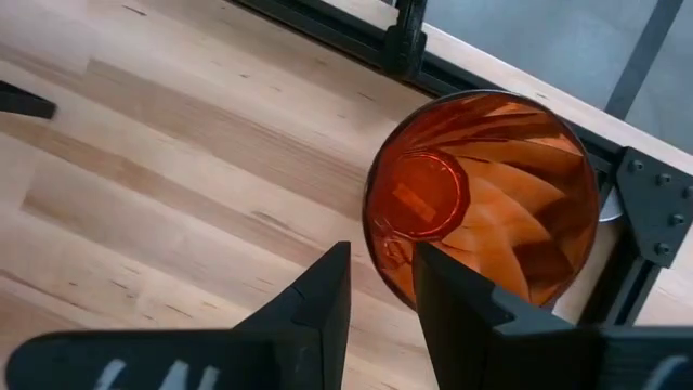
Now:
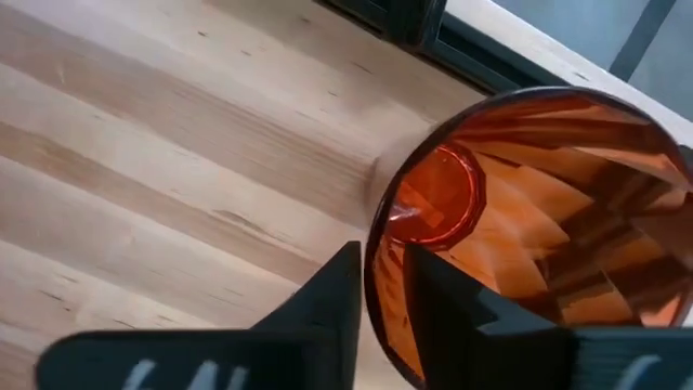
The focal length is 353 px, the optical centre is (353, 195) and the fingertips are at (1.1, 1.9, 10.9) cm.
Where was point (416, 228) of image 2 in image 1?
[413, 222]
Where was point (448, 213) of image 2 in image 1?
[439, 209]
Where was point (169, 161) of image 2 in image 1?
[216, 173]
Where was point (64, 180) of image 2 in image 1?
[135, 190]
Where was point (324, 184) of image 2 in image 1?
[336, 188]
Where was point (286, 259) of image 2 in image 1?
[307, 252]
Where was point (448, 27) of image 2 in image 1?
[430, 63]
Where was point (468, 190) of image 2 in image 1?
[455, 189]
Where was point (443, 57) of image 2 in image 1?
[426, 84]
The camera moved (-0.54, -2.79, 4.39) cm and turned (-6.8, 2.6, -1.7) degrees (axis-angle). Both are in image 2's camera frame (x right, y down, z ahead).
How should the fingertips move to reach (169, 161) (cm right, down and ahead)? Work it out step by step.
Match in image 1: (216, 173)
Lens distortion: small
Without the rotation = (216, 173) rotated by (6.8, -2.6, 1.7) degrees = (196, 125)
Shift in y = 125 − 161 = -36 px
Pixels from centre = 125 − 195 = -70 px
Depth = (focal length × move down − pixels from centre × move ahead) ÷ shift = (353 × (-2.79) − (-70) × 4.39) ÷ (-36) = (-984.87 − (-307.3)) ÷ (-36) = -677.57 ÷ (-36) = 18.8 cm
Right of the camera = (x − centre x) × depth ÷ focal length = (169 − 353) × 18.8 ÷ 353 = -9.8 cm
Down from the camera = (y − centre y) × depth ÷ focal length = (161 − 195) × 18.8 ÷ 353 = -1.8 cm
From the fingertips = (right, down, depth) − fingertips = (-9.8, -1.8, 18.8) − (1.1, 1.9, 10.9) = (-10.9, -3.7, 7.9) cm
Between the fingers? no
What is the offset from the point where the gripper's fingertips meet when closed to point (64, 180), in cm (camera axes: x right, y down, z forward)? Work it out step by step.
Match in image 1: (135, 190)
Lens distortion: small
Without the rotation = (135, 190) rotated by (6.8, -2.6, 1.7) degrees = (111, 140)
Shift in x = 111 − 64 = 47 px
Pixels from centre = 111 − 353 = -242 px
Depth = (focal length × move right − pixels from centre × move ahead) ÷ shift = (353 × (-0.54) − (-242) × 4.39) ÷ 47 = (-190.62 − (-1062.38)) ÷ 47 = 871.76 ÷ 47 = 18.5 cm
Right of the camera ≈ -15.4 cm
Down from the camera ≈ -0.8 cm
From the fingertips = (right, down, depth) − fingertips = (-15.4, -0.8, 18.5) − (1.1, 1.9, 10.9) = (-16.5, -2.7, 7.6) cm
Between the fingers? no
